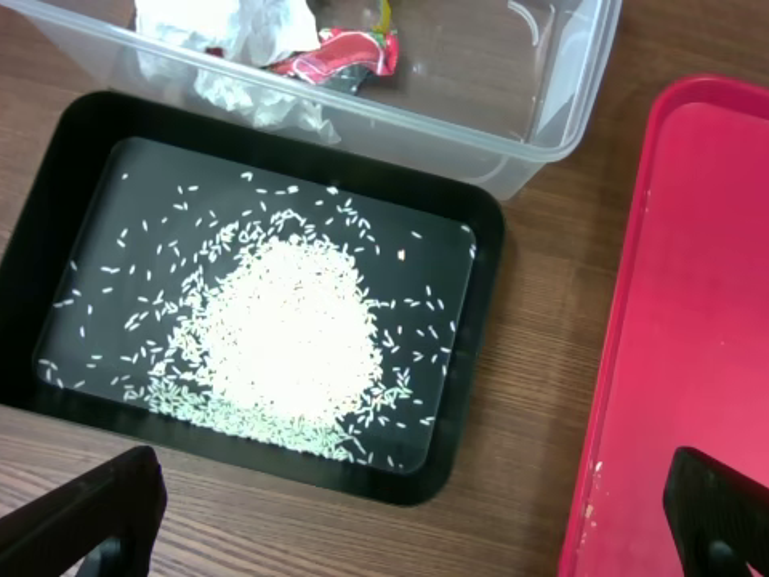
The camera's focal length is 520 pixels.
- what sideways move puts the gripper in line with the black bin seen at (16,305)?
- Left 238mm.
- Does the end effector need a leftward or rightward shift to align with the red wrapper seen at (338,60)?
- Left.
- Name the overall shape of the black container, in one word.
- Rectangle
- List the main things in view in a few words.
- Black tray, white grains, clear bin, wrappers, pink tray, wooden table, gripper fingers
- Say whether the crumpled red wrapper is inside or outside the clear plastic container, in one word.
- Inside
